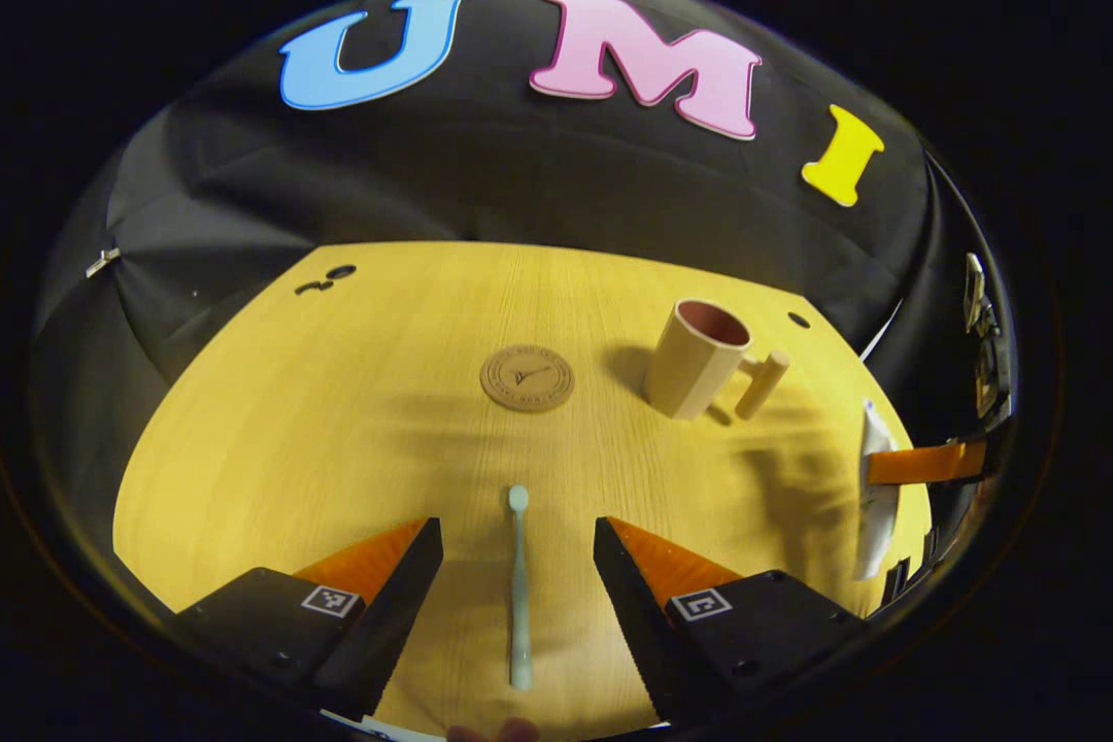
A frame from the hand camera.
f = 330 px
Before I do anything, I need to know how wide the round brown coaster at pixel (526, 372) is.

About 0.092 m across.

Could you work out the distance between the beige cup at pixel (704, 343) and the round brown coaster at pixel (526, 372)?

I'd say 0.173 m.

